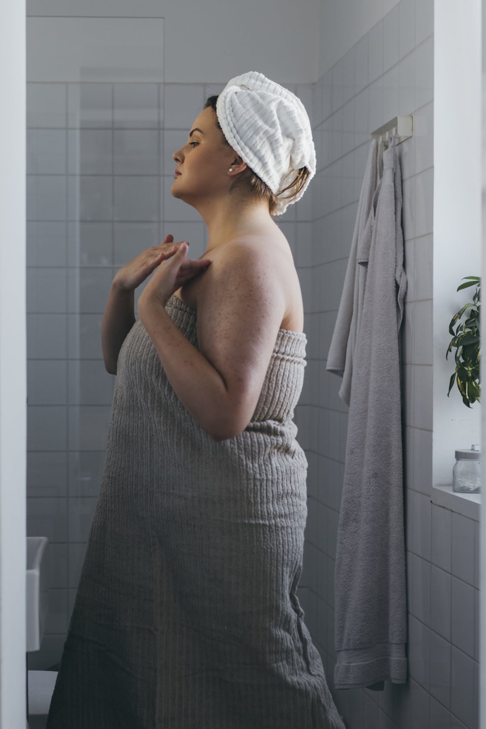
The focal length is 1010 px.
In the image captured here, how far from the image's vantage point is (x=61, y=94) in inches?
87.7

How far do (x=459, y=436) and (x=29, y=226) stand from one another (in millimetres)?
1037

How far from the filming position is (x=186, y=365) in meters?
1.62

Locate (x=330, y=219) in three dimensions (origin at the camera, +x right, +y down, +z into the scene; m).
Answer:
(0.26, -0.43, 3.05)

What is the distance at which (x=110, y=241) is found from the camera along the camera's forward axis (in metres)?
2.23

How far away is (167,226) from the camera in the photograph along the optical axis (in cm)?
311

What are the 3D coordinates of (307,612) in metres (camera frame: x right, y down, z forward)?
(0.20, 0.79, 3.21)

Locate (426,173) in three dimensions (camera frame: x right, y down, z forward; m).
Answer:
(0.38, -0.40, 2.14)

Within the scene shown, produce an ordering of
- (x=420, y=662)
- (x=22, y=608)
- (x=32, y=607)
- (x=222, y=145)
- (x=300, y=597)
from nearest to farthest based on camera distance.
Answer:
(x=22, y=608)
(x=32, y=607)
(x=222, y=145)
(x=420, y=662)
(x=300, y=597)

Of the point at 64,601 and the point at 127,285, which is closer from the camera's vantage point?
the point at 127,285

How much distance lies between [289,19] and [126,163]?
1248 millimetres

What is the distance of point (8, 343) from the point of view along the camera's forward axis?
982mm

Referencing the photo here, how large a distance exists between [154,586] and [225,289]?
19.8 inches

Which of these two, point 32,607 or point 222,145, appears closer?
point 32,607

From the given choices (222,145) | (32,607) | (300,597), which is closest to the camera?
(32,607)

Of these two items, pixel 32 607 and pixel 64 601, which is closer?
pixel 32 607

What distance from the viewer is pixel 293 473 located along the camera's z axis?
172cm

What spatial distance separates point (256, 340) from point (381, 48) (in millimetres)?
1155

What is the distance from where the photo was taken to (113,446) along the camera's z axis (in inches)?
67.9

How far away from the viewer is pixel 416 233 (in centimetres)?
221

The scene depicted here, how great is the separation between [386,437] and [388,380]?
4.9 inches

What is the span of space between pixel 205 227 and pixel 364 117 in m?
0.71

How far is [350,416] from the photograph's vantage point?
241cm
